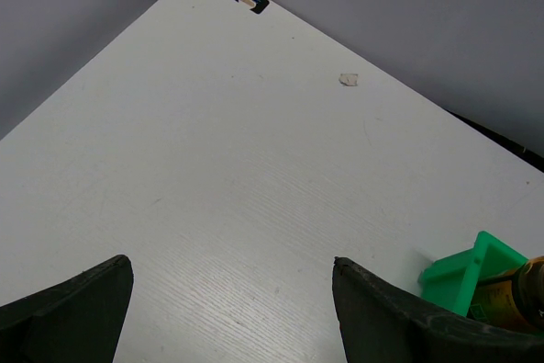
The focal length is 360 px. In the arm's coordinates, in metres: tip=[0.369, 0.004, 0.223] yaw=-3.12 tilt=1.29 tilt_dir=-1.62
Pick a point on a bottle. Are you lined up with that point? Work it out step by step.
Bottle: pixel (508, 300)
Going straight down, the gripper lands at: (186, 326)
Gap right in the image: about 0.264 m
Gap up in the image: about 0.015 m
Image right, in the arm's axes = (cos(yaw), sin(yaw)) = (cos(-3.12), sin(-3.12)) = (-1.000, -0.022)
Image up, in the arm's axes = (-sin(yaw), cos(yaw)) = (0.022, -1.000)
Move = gap right * image right + gap up * image up = 0.264 * (-1.000, -0.022) + 0.015 * (0.022, -1.000) = (-0.264, -0.021) m
New position = tip + move = (0.369, 0.004) + (-0.264, -0.021) = (0.105, -0.017) m
Length of the move = sqrt((-0.264)^2 + (-0.021)^2) = 0.265 m
Lined up (within 0.02 m)? 0.265 >= 0.02, so no
